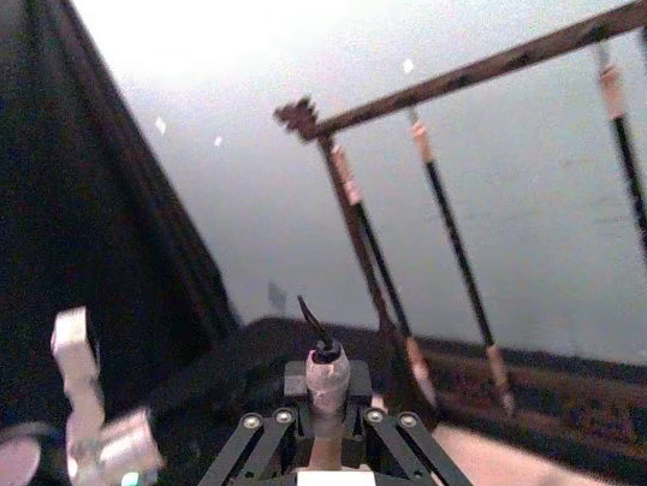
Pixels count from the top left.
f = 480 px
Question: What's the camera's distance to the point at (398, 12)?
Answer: 0.484 m

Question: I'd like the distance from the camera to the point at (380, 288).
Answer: 0.456 m

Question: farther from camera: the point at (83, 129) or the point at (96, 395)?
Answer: The point at (83, 129)

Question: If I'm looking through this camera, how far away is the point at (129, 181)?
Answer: 1.003 m

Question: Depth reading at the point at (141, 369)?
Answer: 1.006 m

